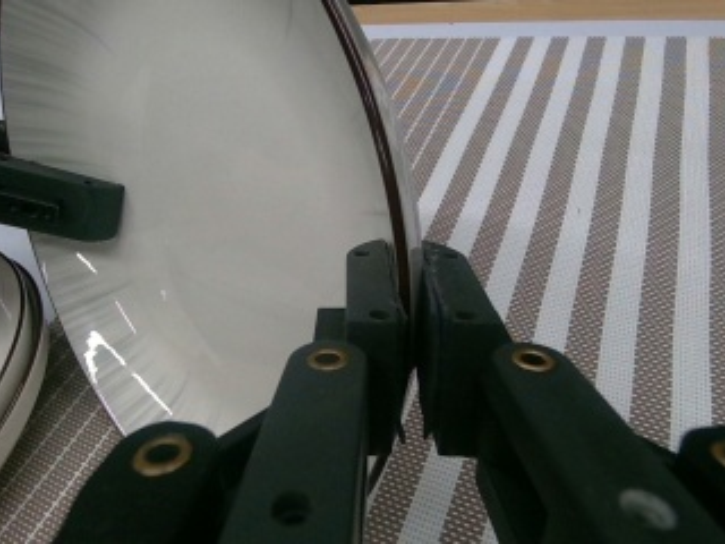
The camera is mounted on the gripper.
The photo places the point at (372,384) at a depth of 7.7 centimetres.
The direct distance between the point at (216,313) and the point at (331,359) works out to 11.1 centimetres.
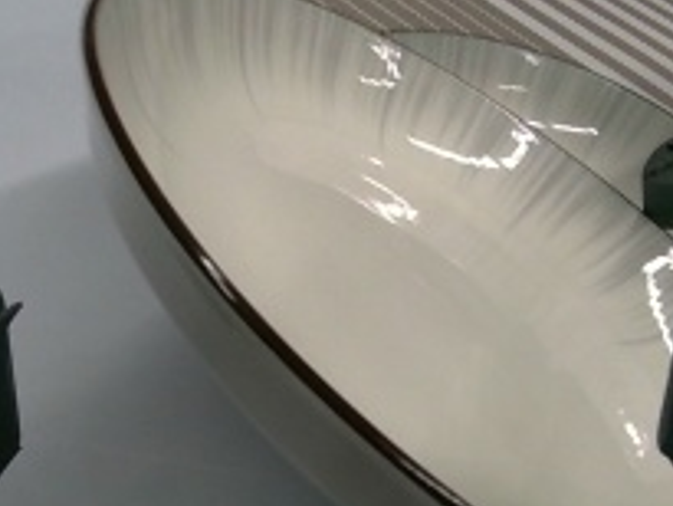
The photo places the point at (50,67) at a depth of 24.6 centimetres.
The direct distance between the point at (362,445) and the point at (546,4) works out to 35.9 centimetres.
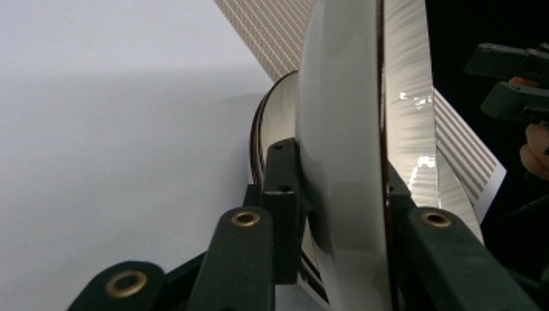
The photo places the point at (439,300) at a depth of 5.5 centimetres.
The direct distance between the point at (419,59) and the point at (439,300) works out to 17.5 centimetres.
